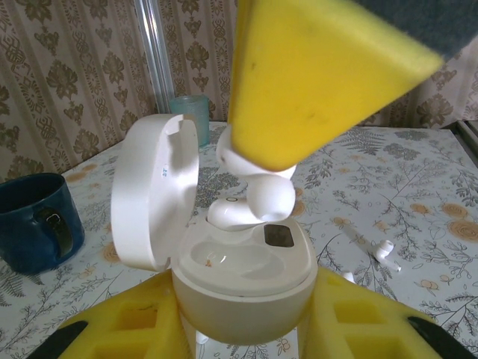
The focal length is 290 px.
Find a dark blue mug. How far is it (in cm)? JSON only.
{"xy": [42, 232], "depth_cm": 29.9}
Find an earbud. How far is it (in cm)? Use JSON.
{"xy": [384, 248], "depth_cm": 29.2}
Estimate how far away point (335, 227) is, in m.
0.350
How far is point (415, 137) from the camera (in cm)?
56.6
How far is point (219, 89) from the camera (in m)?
0.784
